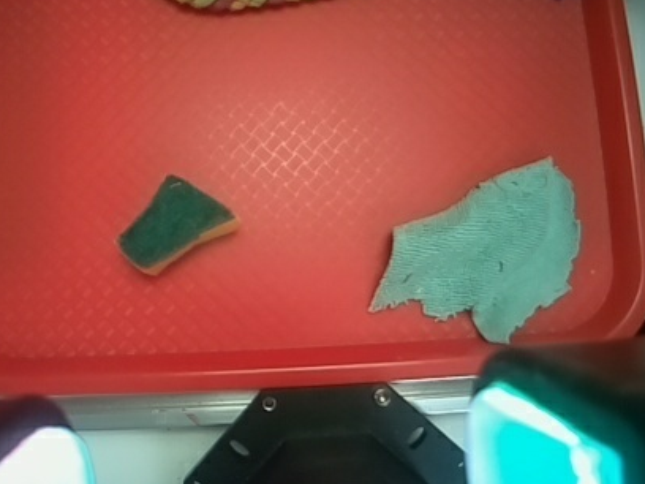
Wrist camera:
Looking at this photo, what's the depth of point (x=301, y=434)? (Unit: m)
0.261 meters

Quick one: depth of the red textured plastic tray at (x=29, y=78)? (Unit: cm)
28.9 centimeters

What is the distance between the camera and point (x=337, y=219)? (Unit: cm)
29.8 centimeters

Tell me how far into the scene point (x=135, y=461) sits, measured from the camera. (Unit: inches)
10.9 inches

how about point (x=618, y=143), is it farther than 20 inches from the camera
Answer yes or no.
No

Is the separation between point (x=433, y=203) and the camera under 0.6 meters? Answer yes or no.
Yes

